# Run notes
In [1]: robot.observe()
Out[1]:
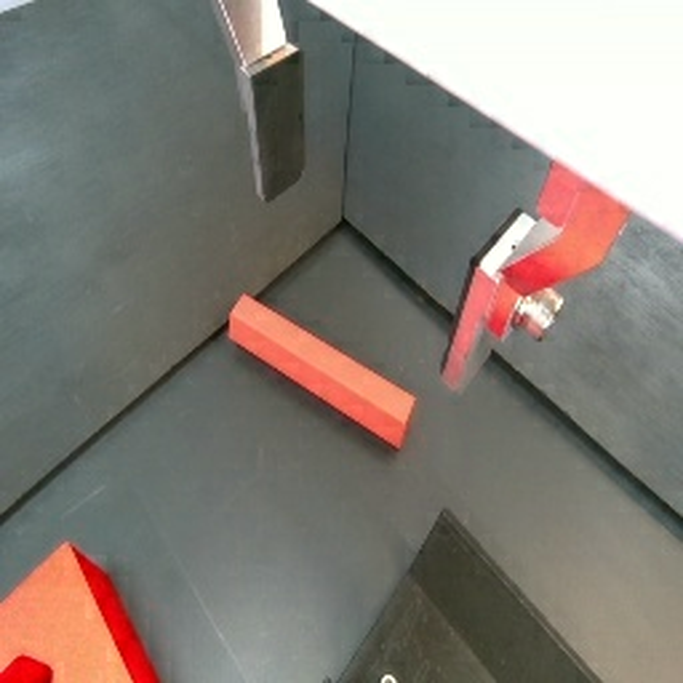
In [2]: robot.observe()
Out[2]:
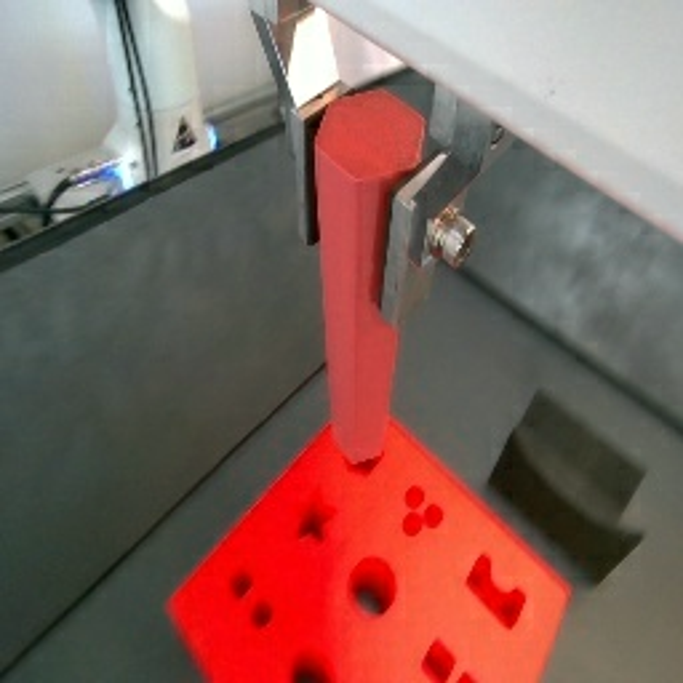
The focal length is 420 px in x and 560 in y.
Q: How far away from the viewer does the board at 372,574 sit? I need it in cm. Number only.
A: 35.6
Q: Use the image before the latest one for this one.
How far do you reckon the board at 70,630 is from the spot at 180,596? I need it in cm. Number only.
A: 6.5
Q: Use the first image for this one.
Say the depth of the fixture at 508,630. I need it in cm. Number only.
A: 22.9
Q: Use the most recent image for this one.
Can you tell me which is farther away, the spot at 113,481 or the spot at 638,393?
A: spot at 638,393
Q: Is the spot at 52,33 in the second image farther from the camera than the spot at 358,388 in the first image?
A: yes
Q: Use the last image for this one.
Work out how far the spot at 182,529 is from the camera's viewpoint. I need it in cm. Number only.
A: 39.6
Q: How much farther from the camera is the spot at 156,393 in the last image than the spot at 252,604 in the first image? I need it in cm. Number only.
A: 13.7
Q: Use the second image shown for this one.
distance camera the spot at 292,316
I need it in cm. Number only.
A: 48.9
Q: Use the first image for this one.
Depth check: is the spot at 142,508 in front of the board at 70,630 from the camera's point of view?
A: no
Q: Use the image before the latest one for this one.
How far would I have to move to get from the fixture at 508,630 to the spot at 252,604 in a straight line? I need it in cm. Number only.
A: 15.1
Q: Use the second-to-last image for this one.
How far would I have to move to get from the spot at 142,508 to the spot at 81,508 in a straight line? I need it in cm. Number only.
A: 4.2
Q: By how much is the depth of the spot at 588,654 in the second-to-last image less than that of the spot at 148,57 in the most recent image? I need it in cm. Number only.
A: 26.7
